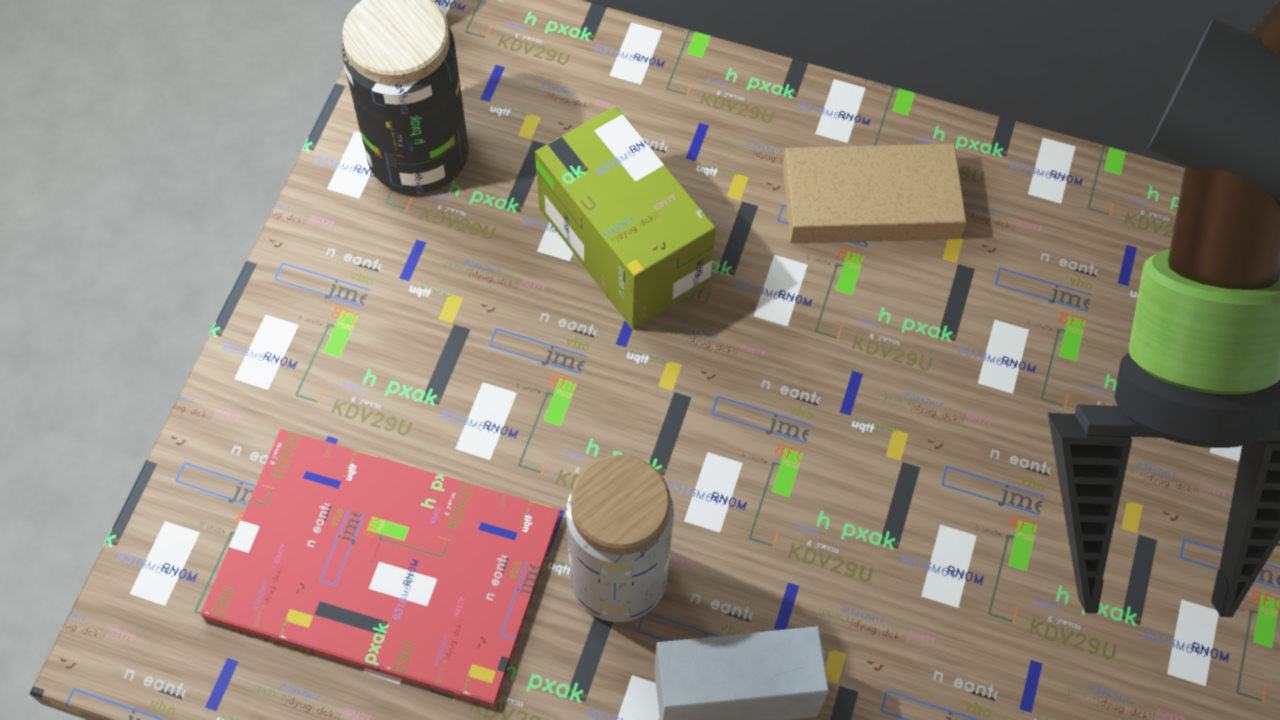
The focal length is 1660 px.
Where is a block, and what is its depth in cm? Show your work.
Position in the image: (742, 676)
Opposite edges: (656, 687), (825, 670)
Apparent size = √((825 − 656)² + (687 − 670)²) = 170 px
True size ≈ 10.4 cm
Depth = focal length × true size / apparent size = 1660 × 10.4 / 170 = 101.6 cm
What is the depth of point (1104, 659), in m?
1.087
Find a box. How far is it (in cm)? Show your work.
Position in the image: (624, 216)
Opposite edges: (563, 135), (687, 295)
Apparent size = √((687 − 563)² + (295 − 135)²) = 202 px
True size ≈ 14.4 cm
Depth = focal length × true size / apparent size = 1660 × 14.4 / 202 = 118.3 cm
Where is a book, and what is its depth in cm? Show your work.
Position in the image: (384, 566)
Opposite edges: (240, 521), (527, 608)
Apparent size = √((527 − 240)² + (608 − 521)²) = 300 px
True size ≈ 20.2 cm
Depth = focal length × true size / apparent size = 1660 × 20.2 / 300 = 111.8 cm
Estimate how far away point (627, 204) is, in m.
1.141
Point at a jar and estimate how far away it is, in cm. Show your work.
Position in the image: (406, 93)
Opposite edges: (353, 102), (460, 87)
Apparent size = √((460 − 353)² + (102 − 87)²) = 108 px
True size ≈ 7.4 cm
Depth = focal length × true size / apparent size = 1660 × 7.4 / 108 = 113.7 cm
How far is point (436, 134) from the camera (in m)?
1.169
